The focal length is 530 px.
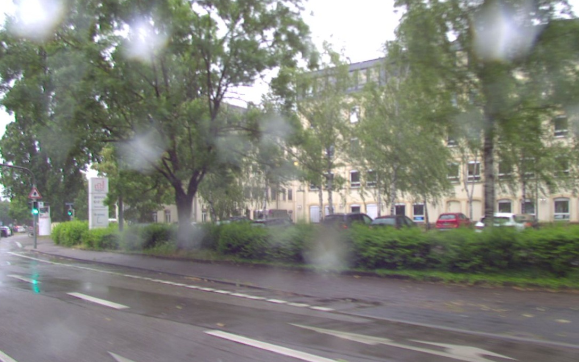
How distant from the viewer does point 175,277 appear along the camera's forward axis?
57.3 ft

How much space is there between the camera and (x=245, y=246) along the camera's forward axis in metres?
19.1

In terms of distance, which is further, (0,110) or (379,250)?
(0,110)

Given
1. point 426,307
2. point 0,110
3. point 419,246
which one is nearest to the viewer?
point 426,307

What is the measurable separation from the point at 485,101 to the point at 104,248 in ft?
70.6

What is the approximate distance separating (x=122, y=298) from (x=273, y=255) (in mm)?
7043

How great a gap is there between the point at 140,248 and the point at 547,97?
18382 mm

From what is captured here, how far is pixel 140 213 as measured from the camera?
151ft

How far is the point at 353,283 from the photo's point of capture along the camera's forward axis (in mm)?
14515

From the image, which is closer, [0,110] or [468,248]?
[468,248]

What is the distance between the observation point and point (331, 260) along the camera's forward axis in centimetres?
1652

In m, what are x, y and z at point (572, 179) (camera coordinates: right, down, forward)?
(21.56, -0.06, 40.88)

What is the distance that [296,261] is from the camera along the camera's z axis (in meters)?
17.3

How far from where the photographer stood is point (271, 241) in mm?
18279

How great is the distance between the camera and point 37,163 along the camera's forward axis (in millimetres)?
67994

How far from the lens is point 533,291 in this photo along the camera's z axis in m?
12.0

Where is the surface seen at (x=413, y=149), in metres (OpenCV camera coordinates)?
(6.46, -1.52, 27.83)

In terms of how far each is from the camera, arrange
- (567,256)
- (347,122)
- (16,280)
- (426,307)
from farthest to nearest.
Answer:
1. (347,122)
2. (16,280)
3. (567,256)
4. (426,307)

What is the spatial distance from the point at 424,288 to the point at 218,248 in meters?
9.24

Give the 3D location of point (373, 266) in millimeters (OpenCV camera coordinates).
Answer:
(2426, 2430, 15303)

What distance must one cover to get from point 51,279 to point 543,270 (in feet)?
44.7

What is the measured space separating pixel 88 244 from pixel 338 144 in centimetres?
1569

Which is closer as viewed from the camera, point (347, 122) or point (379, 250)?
point (379, 250)
